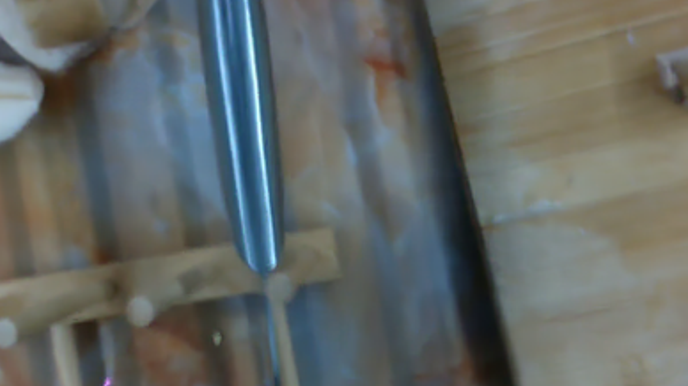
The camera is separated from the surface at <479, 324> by thirty-four centimetres.
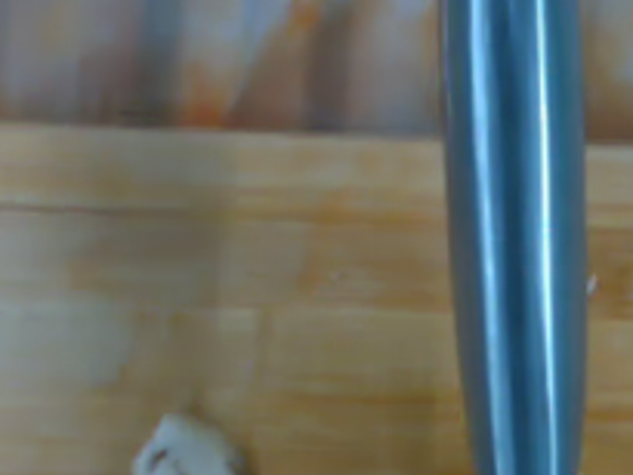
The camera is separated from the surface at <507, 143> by sixteen centimetres.
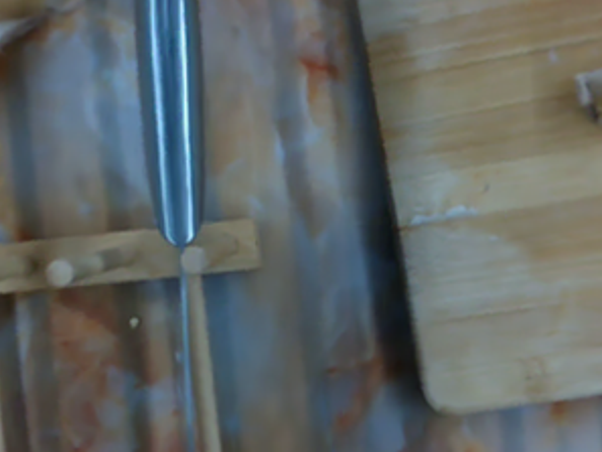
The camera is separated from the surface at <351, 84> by forty centimetres.
